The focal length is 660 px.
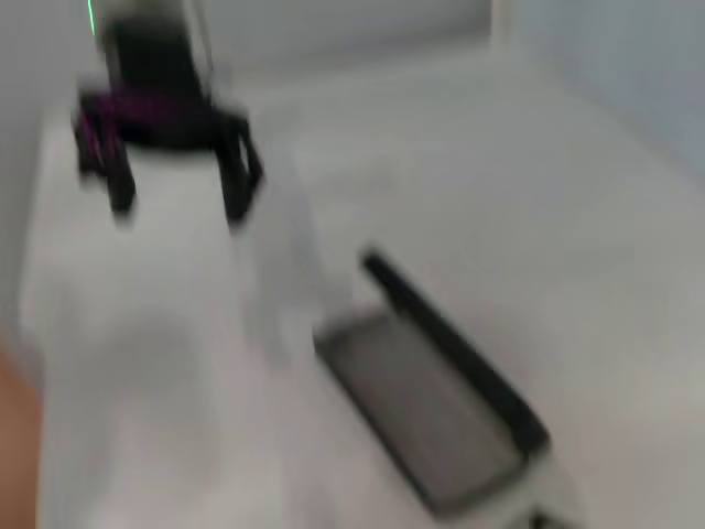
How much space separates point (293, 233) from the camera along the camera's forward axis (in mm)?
650

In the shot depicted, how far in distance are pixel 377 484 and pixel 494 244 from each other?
26.6 centimetres

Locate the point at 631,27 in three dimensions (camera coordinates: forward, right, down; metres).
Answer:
(0.758, 0.306, -0.269)

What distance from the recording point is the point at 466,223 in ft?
2.135

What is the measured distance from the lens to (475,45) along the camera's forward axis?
3.059 ft

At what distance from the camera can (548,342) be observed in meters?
0.536

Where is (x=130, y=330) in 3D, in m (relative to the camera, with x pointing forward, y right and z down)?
(0.567, -0.194, 0.054)

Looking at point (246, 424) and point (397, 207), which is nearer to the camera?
point (246, 424)

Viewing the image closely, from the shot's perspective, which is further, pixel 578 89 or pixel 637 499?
pixel 578 89

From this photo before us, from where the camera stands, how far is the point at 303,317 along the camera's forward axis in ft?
1.871

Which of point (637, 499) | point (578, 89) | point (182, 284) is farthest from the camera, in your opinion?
point (578, 89)

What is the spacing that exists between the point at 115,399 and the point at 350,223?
272 mm

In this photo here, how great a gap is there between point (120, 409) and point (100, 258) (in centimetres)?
18.3

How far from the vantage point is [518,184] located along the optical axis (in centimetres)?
69.6

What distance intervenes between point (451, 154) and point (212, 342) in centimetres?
34.4

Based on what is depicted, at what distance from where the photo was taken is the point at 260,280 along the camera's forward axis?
0.604m

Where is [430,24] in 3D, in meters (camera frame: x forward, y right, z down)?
(0.980, 0.103, -0.353)

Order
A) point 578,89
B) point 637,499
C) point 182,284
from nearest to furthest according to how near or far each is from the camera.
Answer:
point 637,499
point 182,284
point 578,89

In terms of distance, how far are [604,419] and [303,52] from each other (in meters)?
0.669

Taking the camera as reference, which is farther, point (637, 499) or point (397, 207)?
point (397, 207)

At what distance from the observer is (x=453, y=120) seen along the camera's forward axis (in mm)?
790

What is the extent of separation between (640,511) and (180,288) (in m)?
0.404

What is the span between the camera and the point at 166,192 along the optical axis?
0.704 meters
